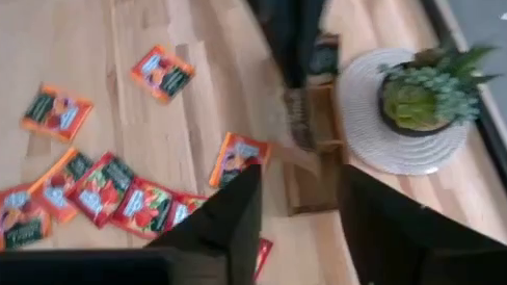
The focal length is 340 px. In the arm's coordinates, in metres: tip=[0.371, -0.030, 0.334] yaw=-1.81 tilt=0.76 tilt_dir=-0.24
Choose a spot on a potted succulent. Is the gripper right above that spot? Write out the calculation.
Potted succulent: pixel (427, 91)
Where the gripper would land: (282, 239)
Offset right in the image ≈ 0.171 m
Offset up in the image ≈ 0.160 m
Image right, in the arm's axes = (cos(yaw), sin(yaw)) = (cos(-1.81), sin(-1.81)) = (-0.237, -0.972)
Image up, in the arm's axes = (-sin(yaw), cos(yaw)) = (0.972, -0.237)
Move = offset right × image right + offset up × image up = 0.171 × (-0.237, -0.972) + 0.160 × (0.972, -0.237) = (0.115, -0.204) m
Target = tip + move = (0.371, -0.030) + (0.115, -0.204) = (0.486, -0.234) m
Distance to move = √(0.115² + (-0.204)²) = 0.234 m
Lined up (within 0.02 m)? 0.234 ≥ 0.02, so no
